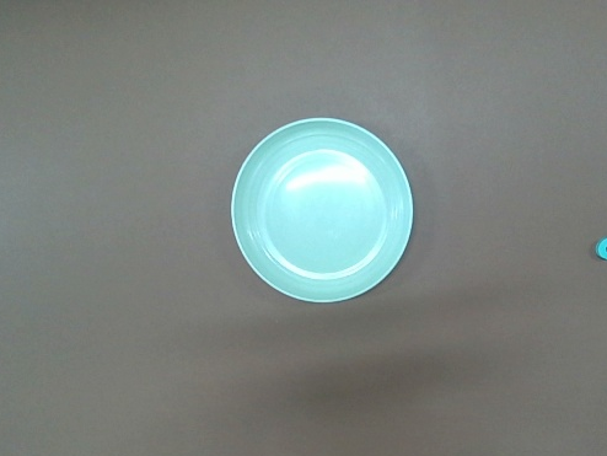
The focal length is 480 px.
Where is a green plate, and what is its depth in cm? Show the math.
Location: (322, 205)
Endpoints: (321, 118), (321, 301)
Apparent size = 301 - 118 = 183 px
Actual size ≈ 19.9 cm
Distance from the camera = focal length × actual size / apparent size = 480 × 19.9 / 183 = 52.2 cm
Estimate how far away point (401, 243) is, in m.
0.526
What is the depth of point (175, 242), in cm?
55.5
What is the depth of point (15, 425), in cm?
60.6
